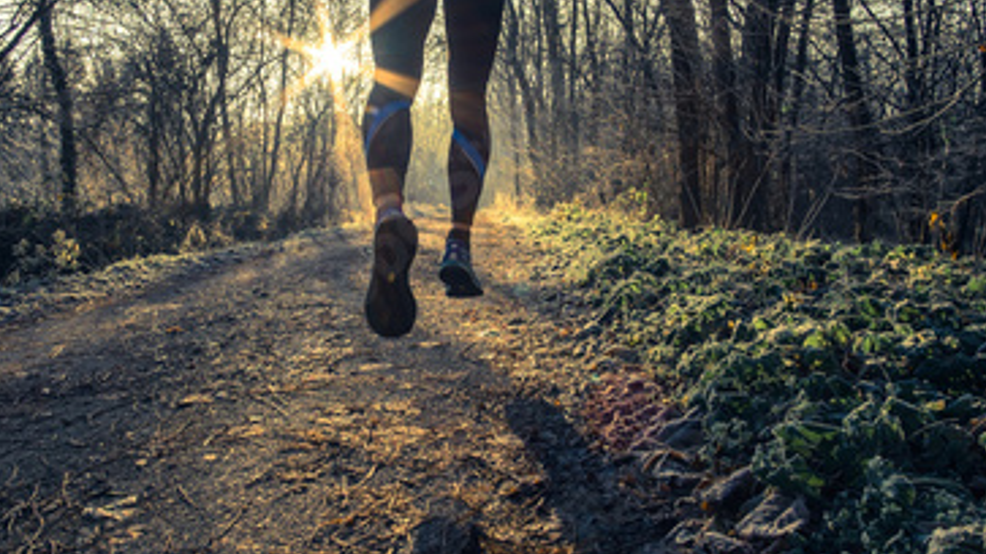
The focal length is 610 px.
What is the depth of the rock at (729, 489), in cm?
122.8
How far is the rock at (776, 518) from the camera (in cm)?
110.4
